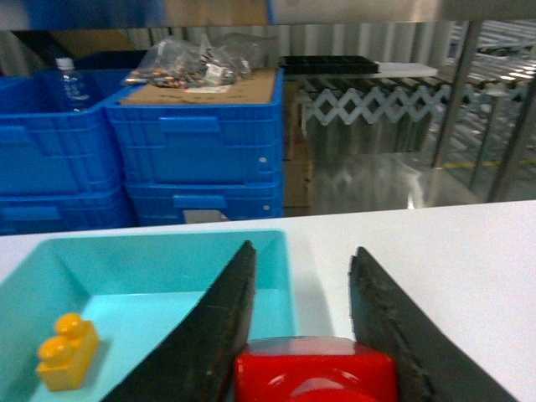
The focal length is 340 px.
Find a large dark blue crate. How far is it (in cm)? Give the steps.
Location: (176, 144)
Endpoints: (120, 145), (281, 125)
Size in the image = √((281 − 120)² + (145 − 125)²) = 162 px
Actual size ≈ 30.7 cm
Distance from the camera = focal length × actual size ÷ size in the image = 340 × 30.7 ÷ 162 = 64.4 cm
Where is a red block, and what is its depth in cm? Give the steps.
Location: (300, 368)
Endpoints: (234, 369), (394, 369)
Size in the image = 394 − 234 = 160 px
Actual size ≈ 3.2 cm
Distance from the camera = focal length × actual size ÷ size in the image = 340 × 3.2 ÷ 160 = 6.8 cm
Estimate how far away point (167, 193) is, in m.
0.679
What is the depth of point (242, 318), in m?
0.075
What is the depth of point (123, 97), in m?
0.665
